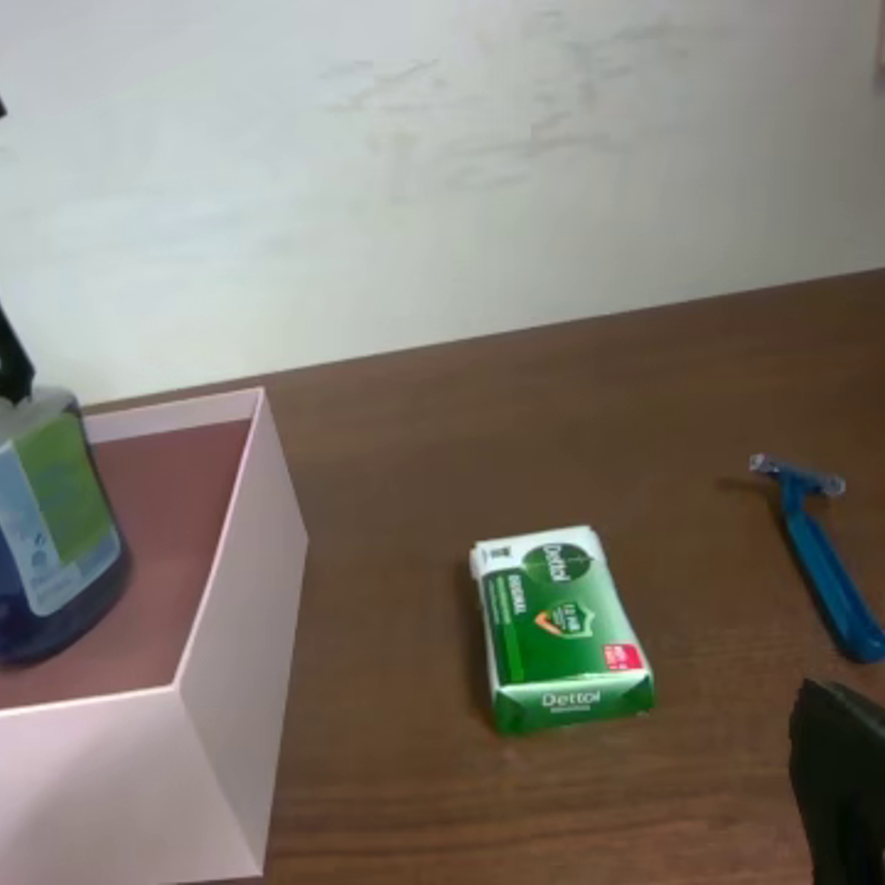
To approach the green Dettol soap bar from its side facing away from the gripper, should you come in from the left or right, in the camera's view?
right
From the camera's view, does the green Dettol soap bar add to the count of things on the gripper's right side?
yes
